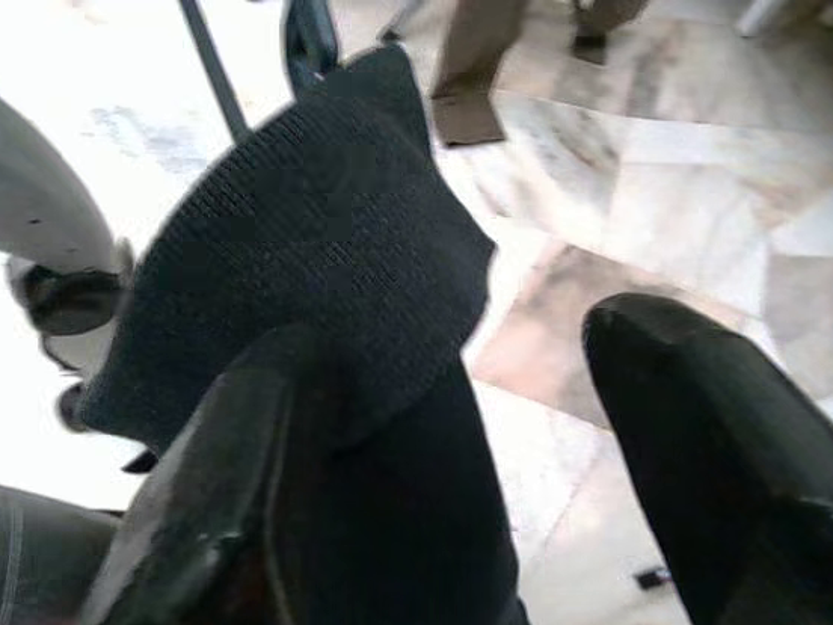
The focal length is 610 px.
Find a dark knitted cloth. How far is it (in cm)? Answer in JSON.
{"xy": [328, 225], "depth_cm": 9.9}
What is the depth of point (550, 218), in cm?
101.5
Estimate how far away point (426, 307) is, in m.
0.103
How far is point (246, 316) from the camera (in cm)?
9.9
